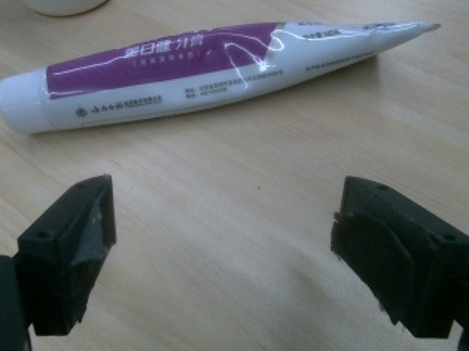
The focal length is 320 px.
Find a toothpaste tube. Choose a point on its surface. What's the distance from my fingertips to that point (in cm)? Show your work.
Where the fingertips would meet: at (221, 191), depth: about 11.2 cm
Toothpaste tube: at (194, 64), depth: about 14.8 cm
Ahead = object depth - fingertip depth = 14.8 - 11.2 = 3.6 cm
Right of the fingertips: about -1.0 cm
Down from the fingertips: about -5.6 cm
Total distance = sqrt(ahead^2 + right^2 + down^2) = sqrt(3.6^2 + (-1.0)^2 + (-5.6)^2) = 6.7 cm
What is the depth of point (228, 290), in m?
0.12
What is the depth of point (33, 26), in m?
0.21
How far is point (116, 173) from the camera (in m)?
0.15
